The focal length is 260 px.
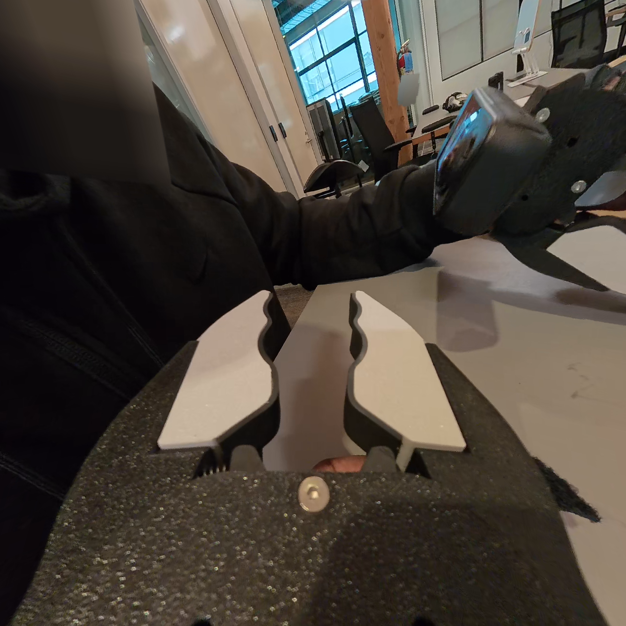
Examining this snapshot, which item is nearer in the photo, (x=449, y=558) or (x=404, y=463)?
(x=449, y=558)

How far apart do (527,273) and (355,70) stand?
6.609 metres

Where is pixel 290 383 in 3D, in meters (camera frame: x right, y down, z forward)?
(-0.020, 0.063, 0.236)

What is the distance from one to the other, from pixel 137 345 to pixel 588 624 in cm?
23.2

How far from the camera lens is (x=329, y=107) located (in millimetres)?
1479

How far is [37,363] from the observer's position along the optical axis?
0.151 metres

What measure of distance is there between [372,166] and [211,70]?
174.8 cm

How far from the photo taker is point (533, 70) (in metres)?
1.577

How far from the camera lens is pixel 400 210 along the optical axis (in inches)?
11.24

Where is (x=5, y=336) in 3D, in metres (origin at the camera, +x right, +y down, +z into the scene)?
(-0.167, 0.013, 0.143)

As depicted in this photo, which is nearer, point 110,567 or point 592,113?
point 110,567

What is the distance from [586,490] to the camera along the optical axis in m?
0.116

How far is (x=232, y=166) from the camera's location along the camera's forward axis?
325mm

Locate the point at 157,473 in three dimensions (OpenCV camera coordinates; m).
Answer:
(-0.033, 0.034, 0.056)

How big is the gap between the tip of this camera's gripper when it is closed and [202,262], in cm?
15.1

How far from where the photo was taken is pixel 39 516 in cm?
14.3

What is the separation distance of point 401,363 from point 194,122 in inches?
111.21

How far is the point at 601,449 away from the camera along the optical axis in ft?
0.407

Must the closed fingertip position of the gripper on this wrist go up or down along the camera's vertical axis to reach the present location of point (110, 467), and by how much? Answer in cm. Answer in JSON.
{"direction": "down", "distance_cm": 4.3}

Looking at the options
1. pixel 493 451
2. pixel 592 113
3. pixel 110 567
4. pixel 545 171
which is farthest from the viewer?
pixel 545 171

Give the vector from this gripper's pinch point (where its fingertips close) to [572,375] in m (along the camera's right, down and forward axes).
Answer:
(0.152, 0.046, 0.010)

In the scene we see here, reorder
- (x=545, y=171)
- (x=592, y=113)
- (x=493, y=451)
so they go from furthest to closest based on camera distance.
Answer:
(x=545, y=171), (x=592, y=113), (x=493, y=451)

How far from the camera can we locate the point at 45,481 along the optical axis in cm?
14.7

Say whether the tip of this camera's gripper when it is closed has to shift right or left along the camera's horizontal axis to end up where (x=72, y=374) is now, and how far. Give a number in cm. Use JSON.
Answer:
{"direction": "left", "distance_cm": 14.8}

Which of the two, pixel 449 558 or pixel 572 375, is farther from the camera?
pixel 572 375

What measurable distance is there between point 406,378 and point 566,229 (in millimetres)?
161

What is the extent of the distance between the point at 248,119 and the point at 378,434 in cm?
341.4
